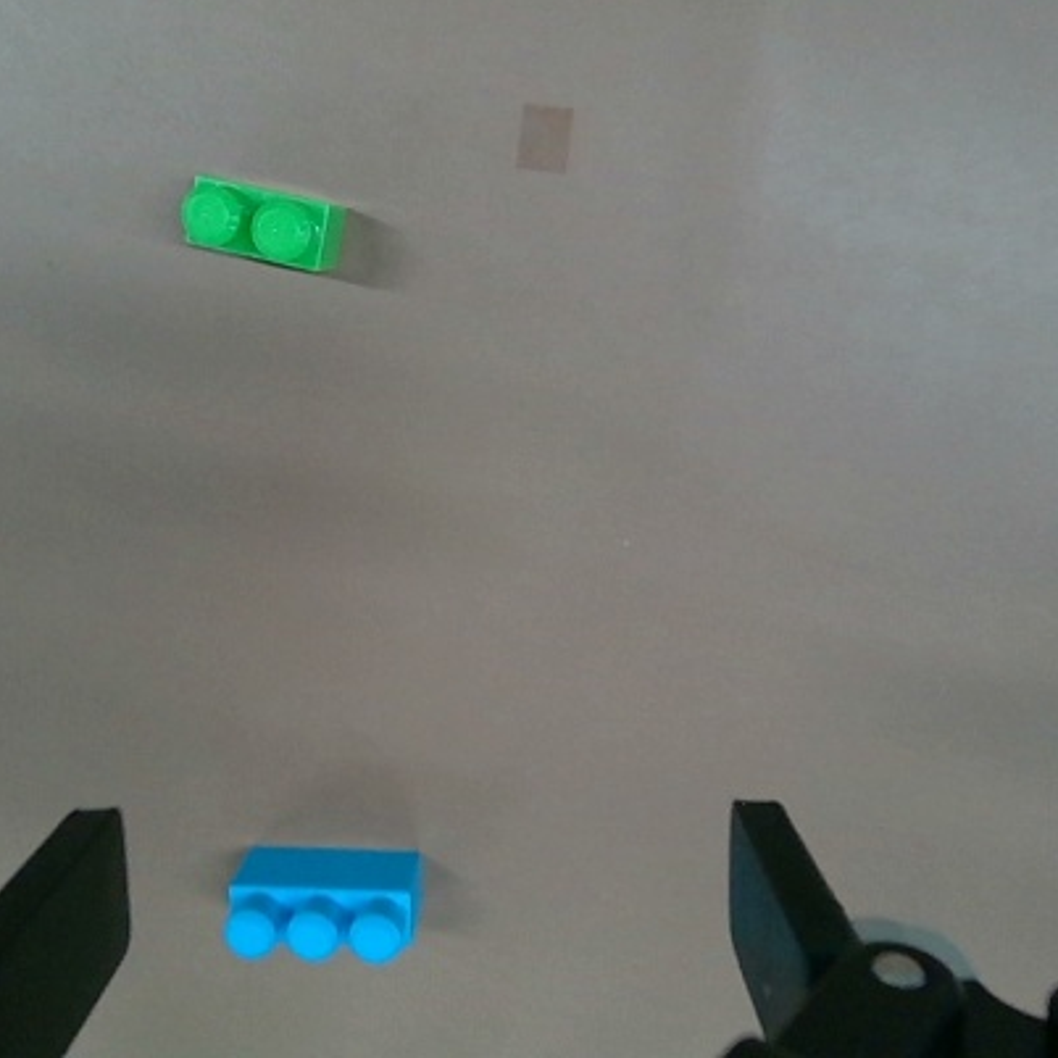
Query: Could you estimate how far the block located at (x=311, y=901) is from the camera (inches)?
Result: About 20.9 in.
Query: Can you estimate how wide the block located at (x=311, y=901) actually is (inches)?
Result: Just about 2.2 in.
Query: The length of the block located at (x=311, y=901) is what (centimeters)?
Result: Best guess, 9.9 cm.
